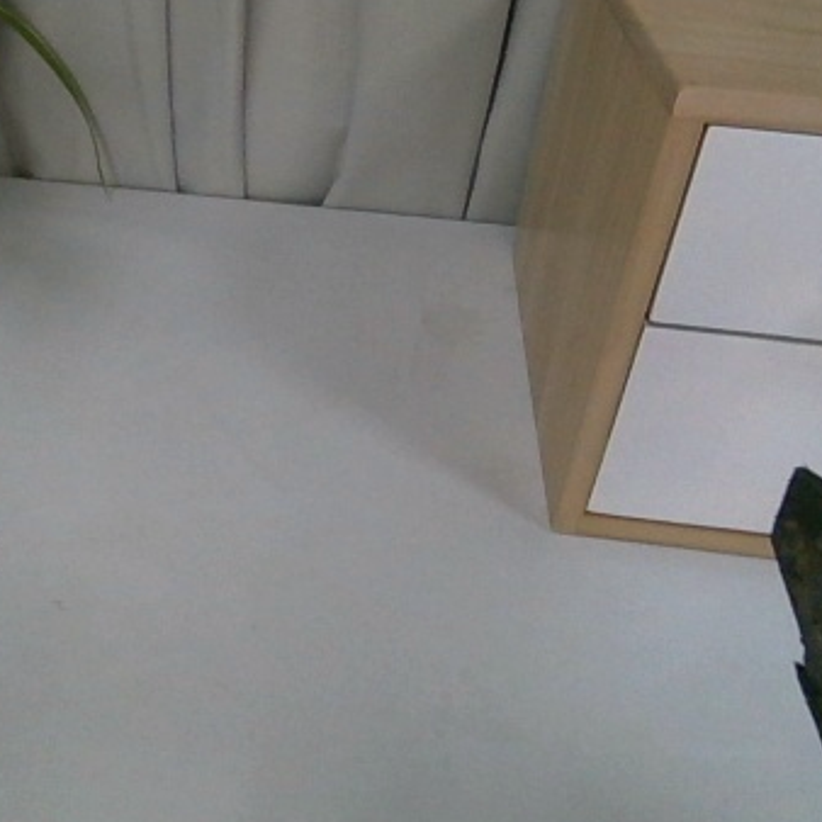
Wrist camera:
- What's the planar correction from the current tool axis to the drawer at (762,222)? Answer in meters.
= right: 0.161, down: 0.074
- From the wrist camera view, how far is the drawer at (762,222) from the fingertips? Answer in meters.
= 0.291
